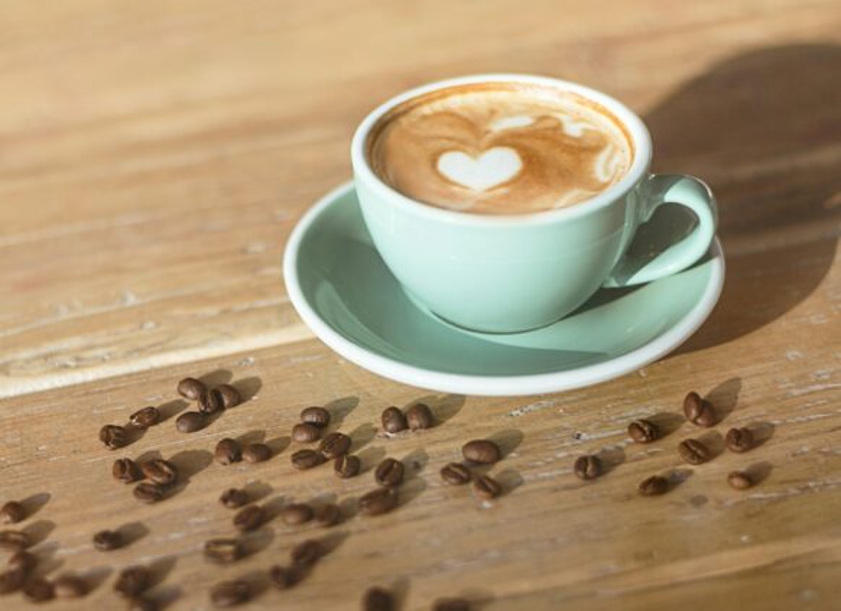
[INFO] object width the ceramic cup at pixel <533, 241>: 109 millimetres
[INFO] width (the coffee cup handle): 24 millimetres
